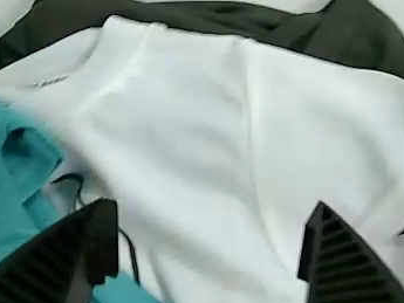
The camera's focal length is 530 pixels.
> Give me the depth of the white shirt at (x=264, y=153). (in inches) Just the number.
12.0
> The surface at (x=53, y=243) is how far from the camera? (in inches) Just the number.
4.3
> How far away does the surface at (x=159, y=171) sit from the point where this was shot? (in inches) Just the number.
11.8
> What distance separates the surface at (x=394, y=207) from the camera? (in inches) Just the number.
11.9
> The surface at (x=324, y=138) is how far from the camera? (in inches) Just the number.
11.9
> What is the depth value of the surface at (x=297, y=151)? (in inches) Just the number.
11.9
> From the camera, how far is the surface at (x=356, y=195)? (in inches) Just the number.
11.9
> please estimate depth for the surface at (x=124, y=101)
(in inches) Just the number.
11.7
